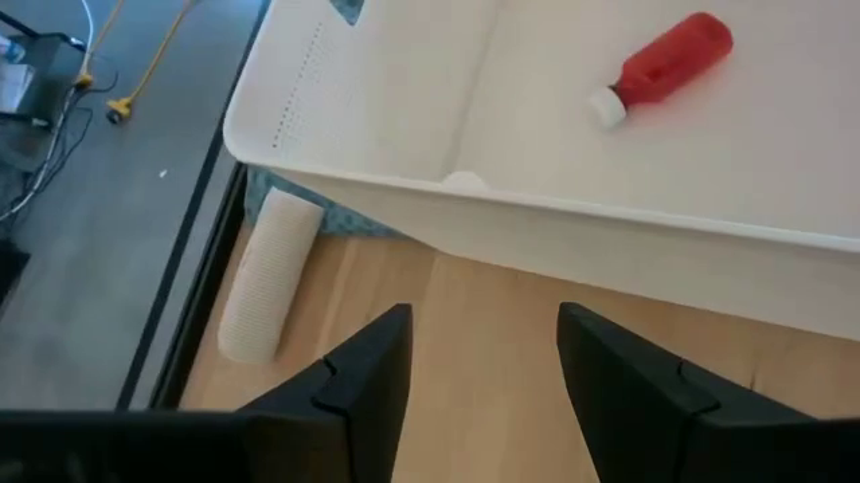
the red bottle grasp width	3.9 centimetres.
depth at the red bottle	32.2 centimetres.
